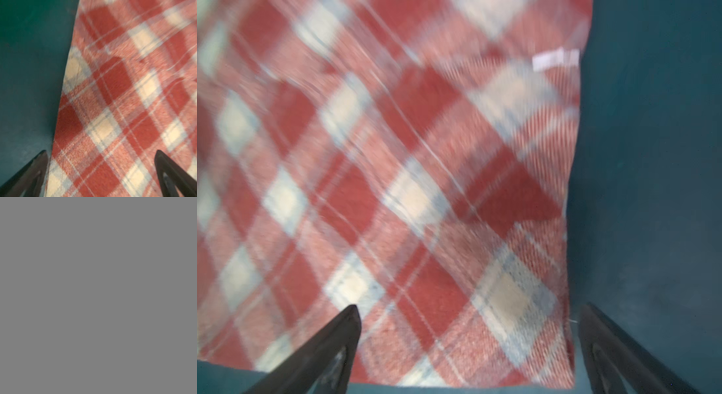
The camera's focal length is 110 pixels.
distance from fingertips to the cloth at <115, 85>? ~10.3 cm.
